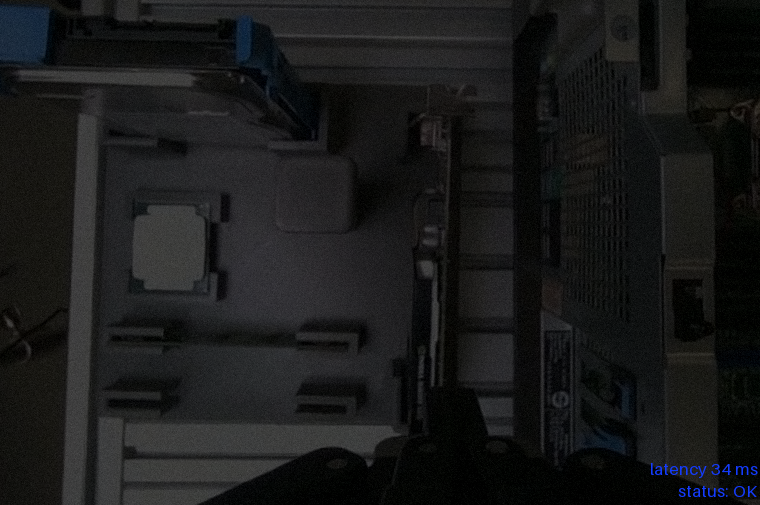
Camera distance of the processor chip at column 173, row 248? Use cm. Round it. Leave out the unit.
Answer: 32
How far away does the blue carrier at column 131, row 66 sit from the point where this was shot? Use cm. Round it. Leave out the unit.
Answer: 19
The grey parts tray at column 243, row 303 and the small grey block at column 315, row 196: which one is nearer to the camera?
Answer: small grey block
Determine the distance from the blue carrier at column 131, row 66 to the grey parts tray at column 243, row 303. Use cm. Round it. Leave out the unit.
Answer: 18
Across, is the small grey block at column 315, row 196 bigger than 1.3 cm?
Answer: yes
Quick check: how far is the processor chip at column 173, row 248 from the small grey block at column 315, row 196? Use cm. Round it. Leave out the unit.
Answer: 16
